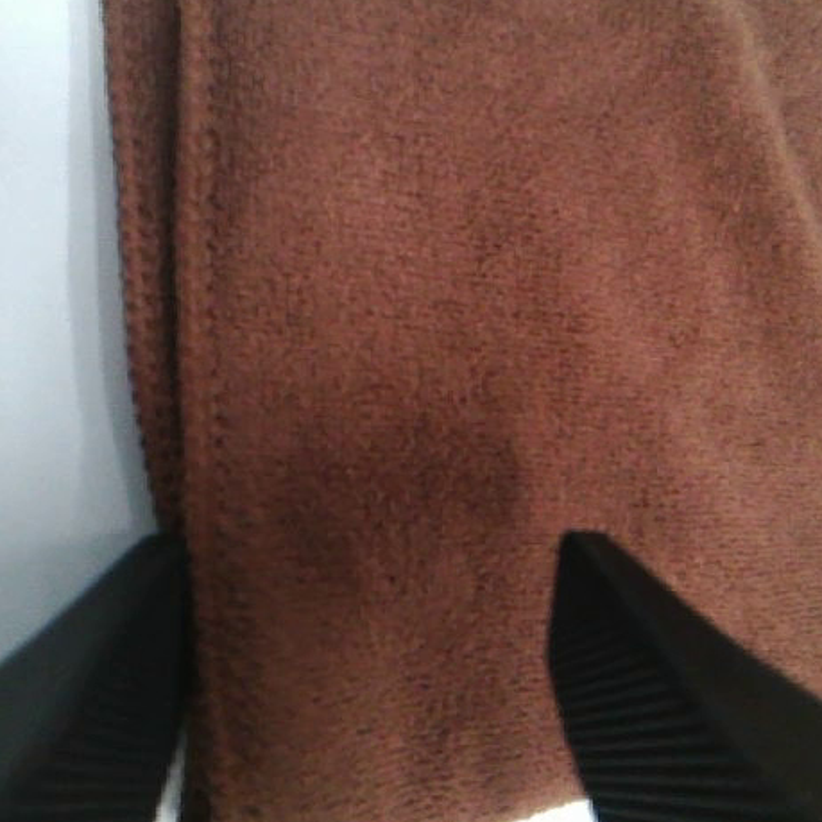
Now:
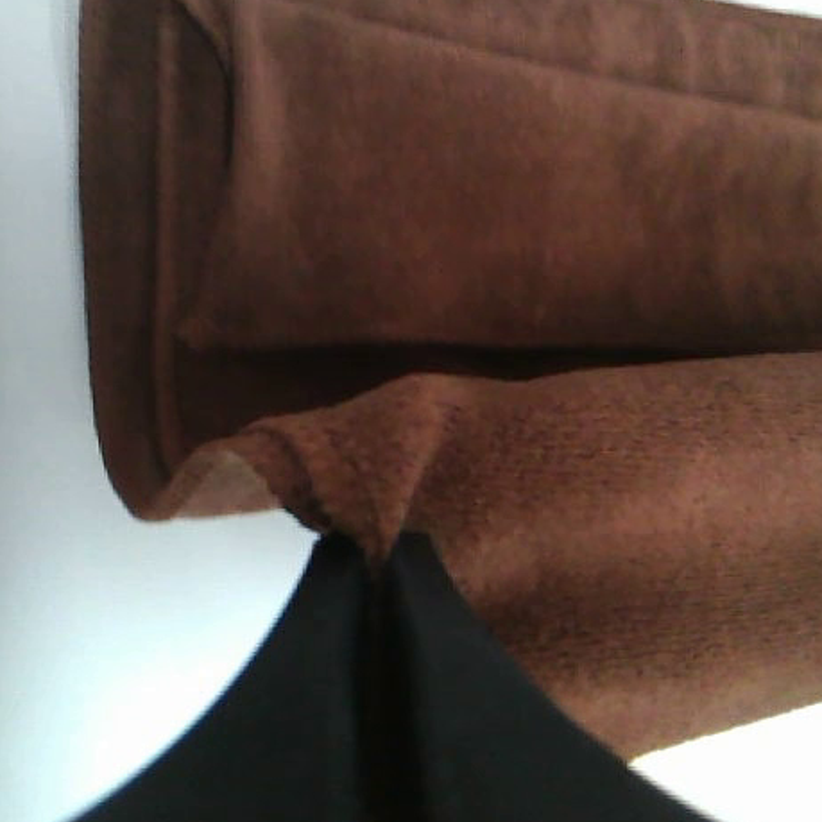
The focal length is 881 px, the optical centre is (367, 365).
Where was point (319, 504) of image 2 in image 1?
moved
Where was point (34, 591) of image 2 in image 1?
out of view
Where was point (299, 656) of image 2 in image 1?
on the gripper
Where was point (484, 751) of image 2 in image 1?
on the gripper
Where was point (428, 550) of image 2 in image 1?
on the gripper
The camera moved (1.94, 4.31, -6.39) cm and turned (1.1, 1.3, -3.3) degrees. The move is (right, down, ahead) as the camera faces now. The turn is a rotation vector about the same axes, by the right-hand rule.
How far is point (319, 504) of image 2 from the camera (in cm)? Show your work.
In image 1: it moved, so can't triangulate
Depth ≈ 11.8 cm
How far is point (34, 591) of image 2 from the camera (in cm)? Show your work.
In image 1: out of view, so can't triangulate
Depth ≈ 18.3 cm
